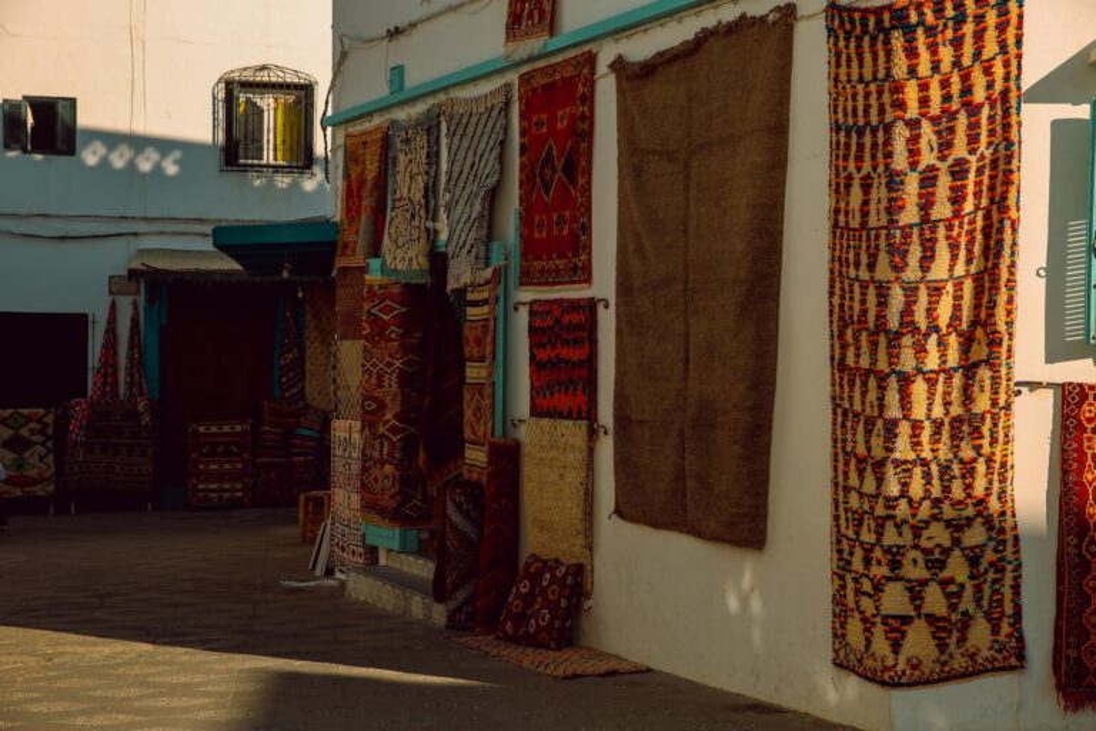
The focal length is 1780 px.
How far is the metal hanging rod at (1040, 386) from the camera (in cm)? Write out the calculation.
Endpoints: (1014, 391), (1062, 383)
Real size ≈ 18.9 cm
Size in pixels = √((1062 - 1014)² + (391 - 383)²) = 49 px
Distance = focal length × real size / size in pixels = 1780 × 18.9 / 49 = 686.6 cm
